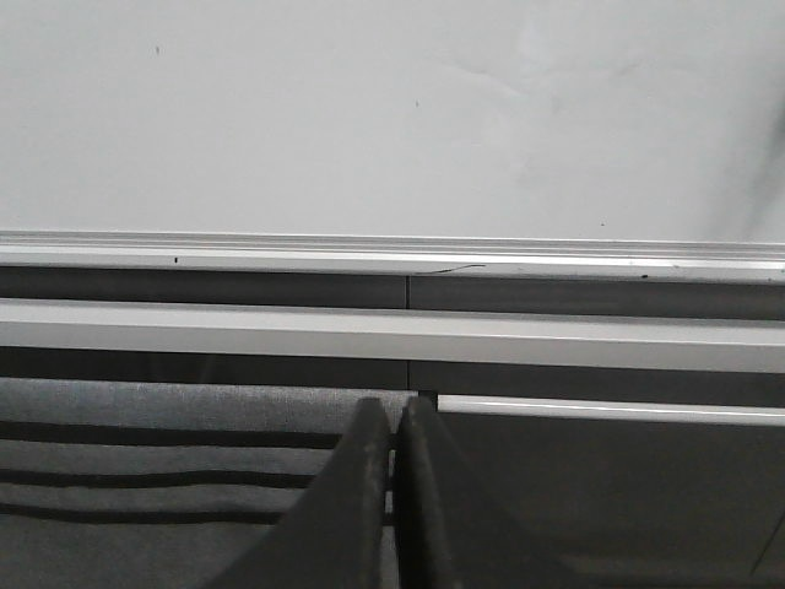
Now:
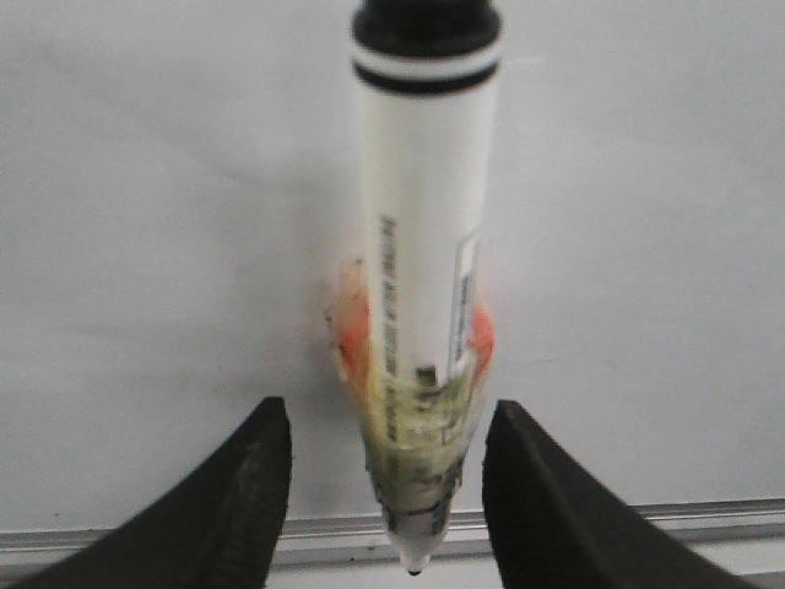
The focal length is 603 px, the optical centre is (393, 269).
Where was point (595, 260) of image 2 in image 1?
out of view
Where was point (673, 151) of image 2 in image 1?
out of view
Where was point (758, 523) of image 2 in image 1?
out of view
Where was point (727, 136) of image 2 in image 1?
out of view
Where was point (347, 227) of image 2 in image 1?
out of view
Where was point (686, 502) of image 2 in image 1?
out of view
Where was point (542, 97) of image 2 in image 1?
out of view
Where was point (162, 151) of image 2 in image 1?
out of view
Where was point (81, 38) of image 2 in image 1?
out of view
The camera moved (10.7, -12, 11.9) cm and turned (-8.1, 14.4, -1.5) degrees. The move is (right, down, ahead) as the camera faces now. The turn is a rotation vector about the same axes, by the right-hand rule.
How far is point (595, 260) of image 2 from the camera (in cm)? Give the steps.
In image 1: out of view, so can't triangulate
Estimated depth ≈ 11.2 cm
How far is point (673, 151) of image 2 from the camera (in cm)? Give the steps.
In image 1: out of view, so can't triangulate
Estimated depth ≈ 9.8 cm
